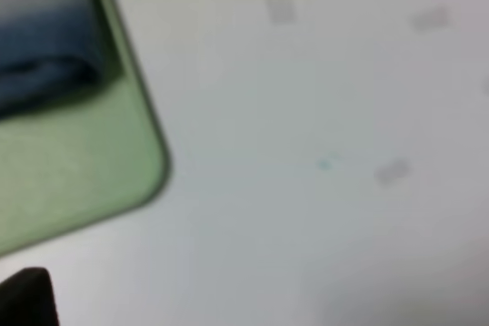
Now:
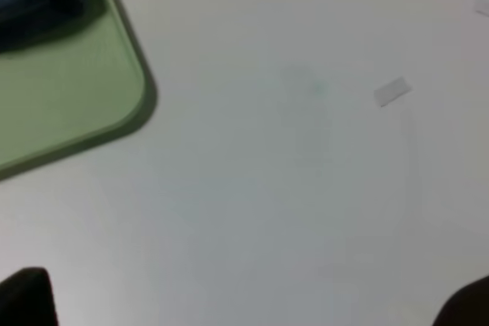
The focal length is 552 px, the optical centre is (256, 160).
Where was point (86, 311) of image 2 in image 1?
out of view
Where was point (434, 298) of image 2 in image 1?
out of view
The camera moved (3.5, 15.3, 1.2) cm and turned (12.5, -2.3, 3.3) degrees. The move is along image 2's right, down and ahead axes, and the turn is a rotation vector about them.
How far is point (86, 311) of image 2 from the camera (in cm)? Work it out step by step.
Same point in image 1: out of view, so can't triangulate
Estimated depth ≈ 33.6 cm
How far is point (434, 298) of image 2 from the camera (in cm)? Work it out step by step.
Same point in image 1: out of view, so can't triangulate
Estimated depth ≈ 34.0 cm
